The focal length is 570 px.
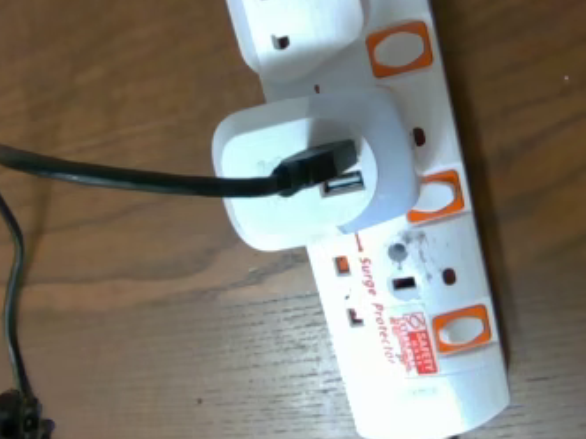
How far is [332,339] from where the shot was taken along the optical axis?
250 millimetres

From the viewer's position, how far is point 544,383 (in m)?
0.244

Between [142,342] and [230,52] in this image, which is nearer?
[230,52]

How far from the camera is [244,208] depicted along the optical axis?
0.646 feet

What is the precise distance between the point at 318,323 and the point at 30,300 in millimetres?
163

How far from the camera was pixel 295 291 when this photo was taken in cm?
26.7

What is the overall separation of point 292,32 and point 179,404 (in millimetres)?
204

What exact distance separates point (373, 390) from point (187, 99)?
149 mm

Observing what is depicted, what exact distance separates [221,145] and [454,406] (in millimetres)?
138

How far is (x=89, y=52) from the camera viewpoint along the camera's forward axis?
263 millimetres

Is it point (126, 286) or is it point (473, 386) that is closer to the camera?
point (473, 386)

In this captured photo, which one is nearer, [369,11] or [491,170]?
[369,11]

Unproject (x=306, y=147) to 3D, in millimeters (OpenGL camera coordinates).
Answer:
(4, 23, -180)

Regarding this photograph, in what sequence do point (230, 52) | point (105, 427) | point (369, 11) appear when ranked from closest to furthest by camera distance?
point (369, 11), point (230, 52), point (105, 427)

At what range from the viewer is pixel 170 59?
0.252 metres

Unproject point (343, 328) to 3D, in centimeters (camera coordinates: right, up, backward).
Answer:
(2.1, -4.5, -23.4)

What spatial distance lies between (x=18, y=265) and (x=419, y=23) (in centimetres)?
24.0

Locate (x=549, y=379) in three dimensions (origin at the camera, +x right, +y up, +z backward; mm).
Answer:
(109, -68, -242)

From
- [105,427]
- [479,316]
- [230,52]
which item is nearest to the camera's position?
[479,316]

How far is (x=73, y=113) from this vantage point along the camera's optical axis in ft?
0.901

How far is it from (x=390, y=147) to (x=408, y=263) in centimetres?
5.8

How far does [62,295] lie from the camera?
0.309m

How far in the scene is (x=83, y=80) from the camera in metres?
0.268
